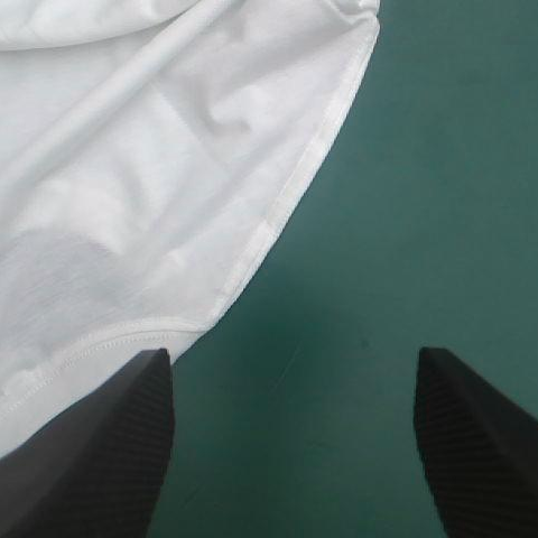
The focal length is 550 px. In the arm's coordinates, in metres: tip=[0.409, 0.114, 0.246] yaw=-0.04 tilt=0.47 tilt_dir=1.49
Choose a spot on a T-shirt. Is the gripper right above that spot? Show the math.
T-shirt: pixel (95, 168)
Where the gripper would land: (279, 340)
Error right in the image ≈ -0.092 m
Error up in the image ≈ 0.083 m
Image right, in the arm's axes = (cos(yaw), sin(yaw)) = (cos(-0.04), sin(-0.04)) = (0.999, -0.040)
Image up, in the arm's axes = (-sin(yaw), cos(yaw)) = (0.040, 0.999)
Move = error right · image right + error up · image up = -0.092 · (0.999, -0.040) + 0.083 · (0.040, 0.999) = (-0.089, 0.087) m
Target = tip + move = (0.409, 0.114) + (-0.089, 0.087) = (0.320, 0.201) m
Distance to move = √((-0.089)² + 0.087²) = 0.124 m
Lined up (within 0.02 m)? 0.124 ≥ 0.02, so no
